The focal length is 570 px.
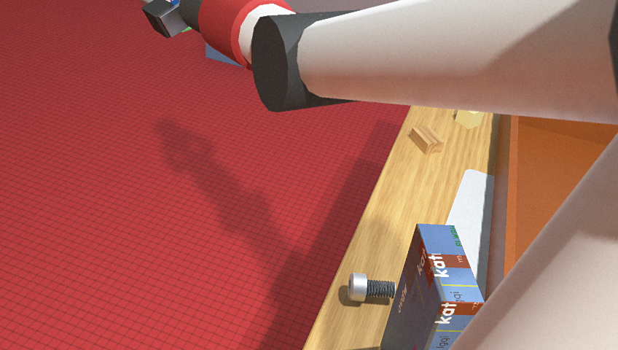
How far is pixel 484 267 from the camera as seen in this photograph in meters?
0.717

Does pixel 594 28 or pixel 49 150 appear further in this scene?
pixel 49 150

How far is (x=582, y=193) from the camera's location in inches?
6.43

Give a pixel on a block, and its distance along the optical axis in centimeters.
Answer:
[469,118], 98.7 centimeters

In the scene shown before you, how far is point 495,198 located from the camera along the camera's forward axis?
0.815 metres

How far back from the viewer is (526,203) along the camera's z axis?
2.734 feet

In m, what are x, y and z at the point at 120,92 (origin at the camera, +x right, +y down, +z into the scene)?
(-0.742, -0.323, 2.260)

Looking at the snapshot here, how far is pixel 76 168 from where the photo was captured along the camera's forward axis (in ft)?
6.046

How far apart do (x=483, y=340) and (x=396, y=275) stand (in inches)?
19.15

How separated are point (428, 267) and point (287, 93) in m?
0.188

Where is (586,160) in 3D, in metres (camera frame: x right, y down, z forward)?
(0.460, -0.025, 0.952)

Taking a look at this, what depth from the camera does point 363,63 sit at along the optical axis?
28.4cm

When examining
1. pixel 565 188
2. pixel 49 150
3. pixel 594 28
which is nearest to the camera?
pixel 594 28

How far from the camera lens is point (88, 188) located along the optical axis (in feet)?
5.812

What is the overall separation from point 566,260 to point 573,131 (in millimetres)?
930

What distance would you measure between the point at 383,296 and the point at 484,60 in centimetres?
47.7

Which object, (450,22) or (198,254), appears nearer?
(450,22)

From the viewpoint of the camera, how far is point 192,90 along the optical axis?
234.6 centimetres
